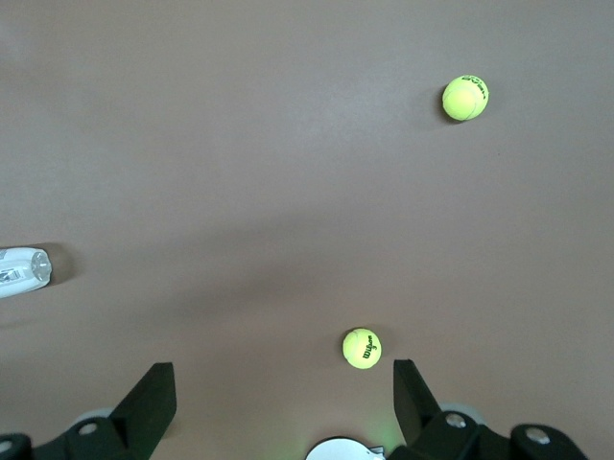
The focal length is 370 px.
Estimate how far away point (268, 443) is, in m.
0.74
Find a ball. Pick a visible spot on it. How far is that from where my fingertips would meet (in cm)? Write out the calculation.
Where the fingertips would meet: at (284, 366), depth ~ 16.4 cm
Ball: at (465, 95), depth ~ 55.5 cm
Ahead = object depth - fingertip depth = 55.5 - 16.4 = 39.1 cm
Right of the fingertips ~ 24.6 cm
Down from the fingertips ~ -26.5 cm
Distance = sqrt(ahead**2 + right**2 + down**2) = sqrt(39.1**2 + 24.6**2 + (-26.5)**2) = 53.3 cm
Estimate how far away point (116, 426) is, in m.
0.11
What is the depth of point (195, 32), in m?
0.59
